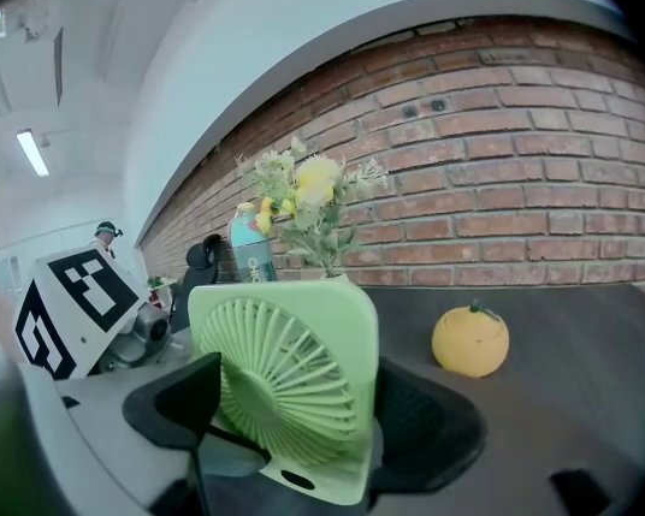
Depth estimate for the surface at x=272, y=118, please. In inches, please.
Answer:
About 21.8 inches.
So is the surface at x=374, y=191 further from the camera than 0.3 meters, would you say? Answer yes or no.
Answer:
yes
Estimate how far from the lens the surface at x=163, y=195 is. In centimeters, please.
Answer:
The camera is 98.5 centimeters from the surface at x=163, y=195.
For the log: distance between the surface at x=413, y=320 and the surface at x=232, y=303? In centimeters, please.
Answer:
Approximately 33.9 centimeters.
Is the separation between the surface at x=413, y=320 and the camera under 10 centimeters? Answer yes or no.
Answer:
no
